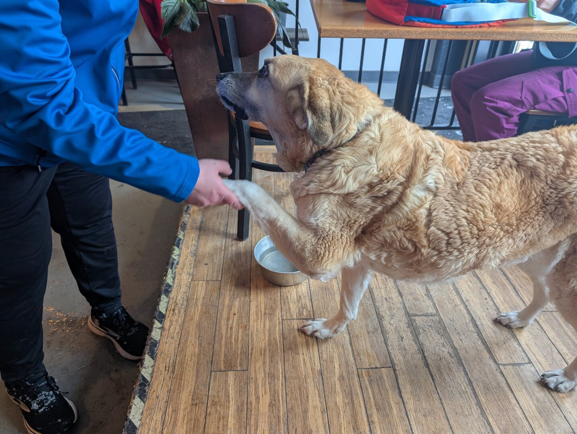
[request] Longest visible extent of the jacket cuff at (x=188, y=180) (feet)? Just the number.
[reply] 0.4
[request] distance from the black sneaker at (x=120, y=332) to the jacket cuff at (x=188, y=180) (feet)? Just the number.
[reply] 2.6
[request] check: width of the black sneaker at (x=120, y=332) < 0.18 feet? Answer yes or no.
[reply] no
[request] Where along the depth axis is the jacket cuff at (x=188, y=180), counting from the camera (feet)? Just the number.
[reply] 3.8
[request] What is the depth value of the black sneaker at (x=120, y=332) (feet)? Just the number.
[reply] 5.5
